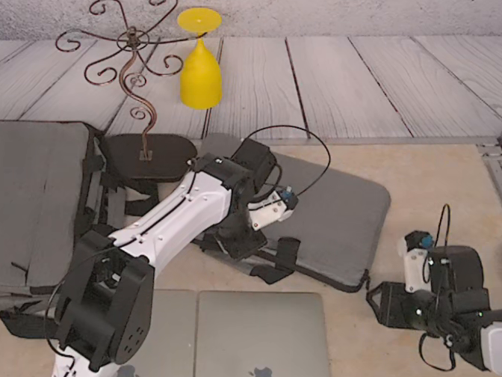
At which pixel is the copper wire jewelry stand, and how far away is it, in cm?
(144, 155), 118.8 cm
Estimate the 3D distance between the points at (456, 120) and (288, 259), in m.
0.57
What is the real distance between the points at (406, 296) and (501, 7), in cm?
58.1
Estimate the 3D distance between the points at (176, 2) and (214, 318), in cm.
55.5
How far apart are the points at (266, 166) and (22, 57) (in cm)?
57.0
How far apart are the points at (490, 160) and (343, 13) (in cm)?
48.3
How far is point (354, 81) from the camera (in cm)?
116.4
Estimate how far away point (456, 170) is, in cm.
119.9
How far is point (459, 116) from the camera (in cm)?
123.3
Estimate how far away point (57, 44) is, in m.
0.94
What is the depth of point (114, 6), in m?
1.02
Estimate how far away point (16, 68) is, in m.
1.13
